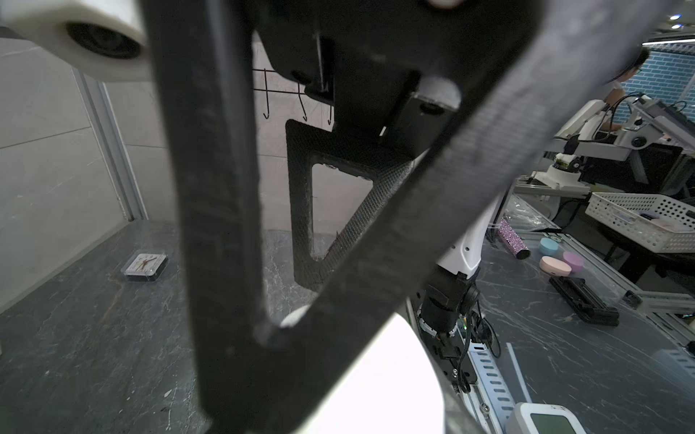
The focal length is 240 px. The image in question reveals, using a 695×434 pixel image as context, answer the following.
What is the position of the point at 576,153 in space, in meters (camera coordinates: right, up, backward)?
(0.567, 0.118, -0.596)

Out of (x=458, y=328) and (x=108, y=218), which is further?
(x=108, y=218)

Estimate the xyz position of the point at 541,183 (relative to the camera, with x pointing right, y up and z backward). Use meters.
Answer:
(0.878, 0.092, -1.094)

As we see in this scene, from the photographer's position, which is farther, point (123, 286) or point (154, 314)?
point (123, 286)

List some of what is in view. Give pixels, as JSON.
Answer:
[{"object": "case", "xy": [376, 375]}]

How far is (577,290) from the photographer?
533mm

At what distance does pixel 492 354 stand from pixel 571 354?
148 mm

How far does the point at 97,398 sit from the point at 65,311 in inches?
7.86

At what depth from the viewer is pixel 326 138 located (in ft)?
0.386

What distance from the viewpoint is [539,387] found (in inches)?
14.90

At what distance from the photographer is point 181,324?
420mm

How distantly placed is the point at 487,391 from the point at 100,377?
562mm

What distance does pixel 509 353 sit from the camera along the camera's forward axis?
0.420 m

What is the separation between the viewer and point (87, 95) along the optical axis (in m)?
0.552

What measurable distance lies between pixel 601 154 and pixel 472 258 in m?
0.539

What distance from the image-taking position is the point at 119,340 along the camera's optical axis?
38.7 centimetres

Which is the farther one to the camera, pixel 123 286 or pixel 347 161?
pixel 123 286

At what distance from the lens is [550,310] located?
0.506 m
